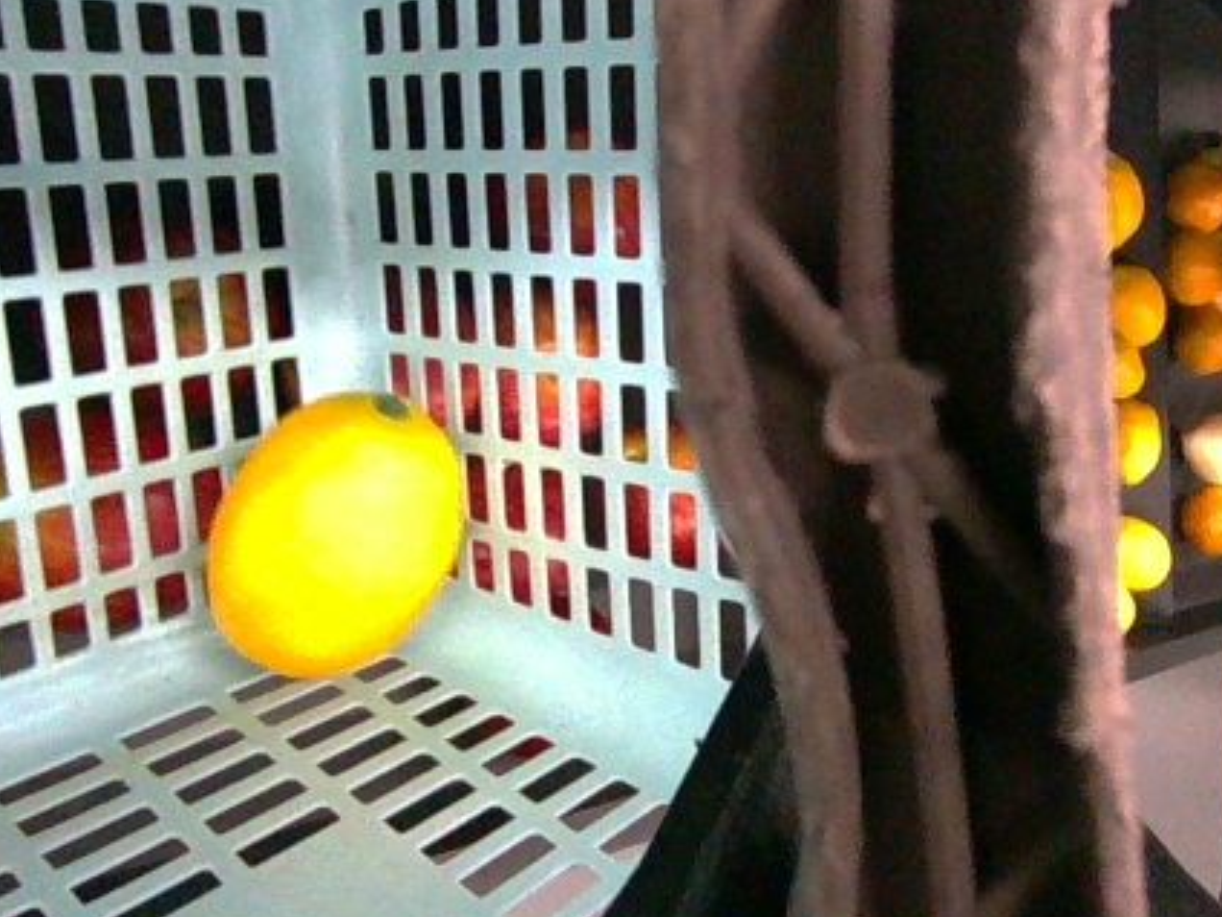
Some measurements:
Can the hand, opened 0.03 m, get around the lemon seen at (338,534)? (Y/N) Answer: N
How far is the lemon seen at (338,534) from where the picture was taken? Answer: 304 mm
